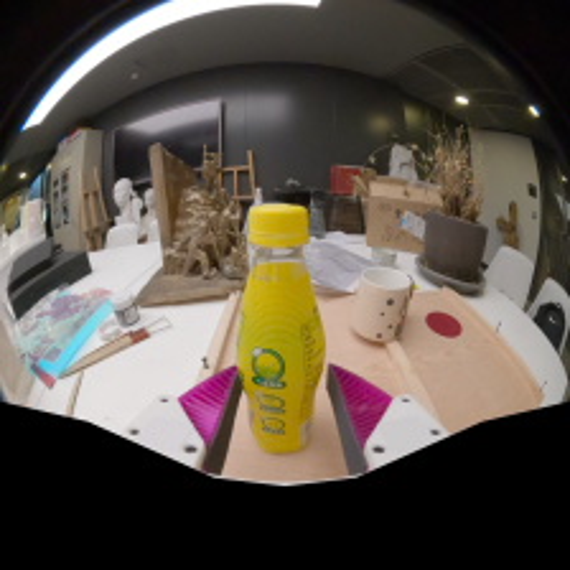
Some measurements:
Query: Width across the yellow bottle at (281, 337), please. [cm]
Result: ~4.8 centimeters.
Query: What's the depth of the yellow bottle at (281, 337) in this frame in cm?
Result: ~11.8 centimeters.
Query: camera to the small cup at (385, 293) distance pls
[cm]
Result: ~29.0 centimeters.
